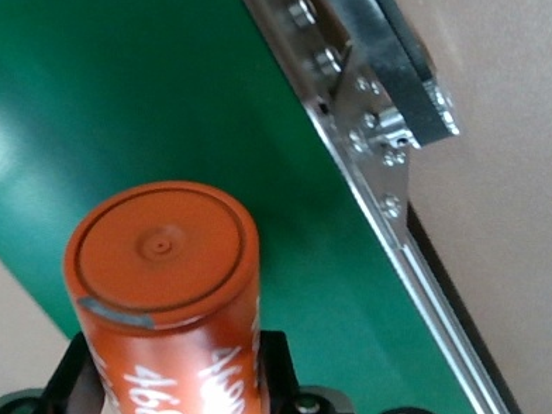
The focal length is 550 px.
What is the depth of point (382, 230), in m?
0.16
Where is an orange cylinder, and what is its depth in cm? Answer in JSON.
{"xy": [162, 258], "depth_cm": 12.6}
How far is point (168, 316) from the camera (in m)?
0.12
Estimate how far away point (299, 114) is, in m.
0.15
